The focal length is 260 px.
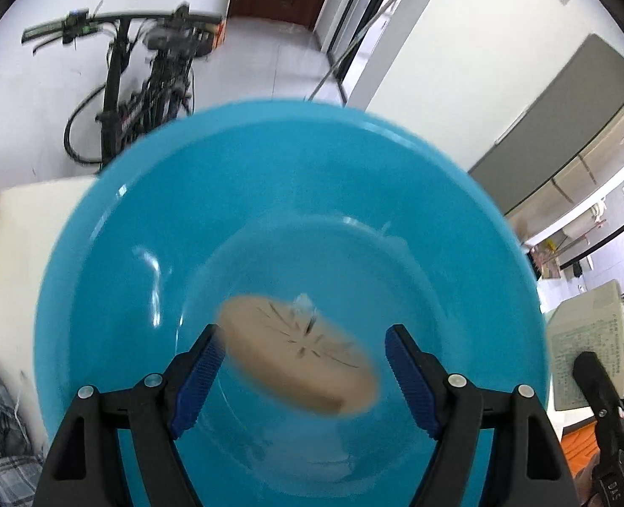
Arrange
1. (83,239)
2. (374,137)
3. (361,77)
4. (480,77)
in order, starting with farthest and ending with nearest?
(361,77)
(480,77)
(374,137)
(83,239)

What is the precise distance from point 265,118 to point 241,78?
6.295 ft

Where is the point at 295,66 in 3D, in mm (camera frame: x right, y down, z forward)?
(-134, -1634, 1843)

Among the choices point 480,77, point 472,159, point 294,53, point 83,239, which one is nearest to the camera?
point 83,239

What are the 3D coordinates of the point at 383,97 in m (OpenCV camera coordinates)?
(0.365, -0.788, 1.105)

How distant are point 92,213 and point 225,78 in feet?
6.425

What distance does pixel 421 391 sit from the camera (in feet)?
0.231

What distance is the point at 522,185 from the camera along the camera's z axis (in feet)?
3.729

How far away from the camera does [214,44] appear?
62.09 inches

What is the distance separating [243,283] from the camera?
6.60 inches

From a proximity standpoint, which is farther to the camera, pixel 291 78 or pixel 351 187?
pixel 291 78

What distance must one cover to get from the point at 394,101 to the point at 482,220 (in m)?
1.242

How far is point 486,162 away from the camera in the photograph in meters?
1.413

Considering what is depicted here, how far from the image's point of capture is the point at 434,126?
1255 millimetres

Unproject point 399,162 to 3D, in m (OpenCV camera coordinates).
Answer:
(0.063, -0.066, 0.171)

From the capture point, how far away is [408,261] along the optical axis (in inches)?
8.32

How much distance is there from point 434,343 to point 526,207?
5.019 feet

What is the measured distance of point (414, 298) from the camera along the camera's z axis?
209 mm

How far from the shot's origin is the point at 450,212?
185mm

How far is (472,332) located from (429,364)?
15.9 centimetres

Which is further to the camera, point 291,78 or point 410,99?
point 291,78

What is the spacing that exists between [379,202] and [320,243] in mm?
55

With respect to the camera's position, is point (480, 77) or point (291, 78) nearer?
point (480, 77)
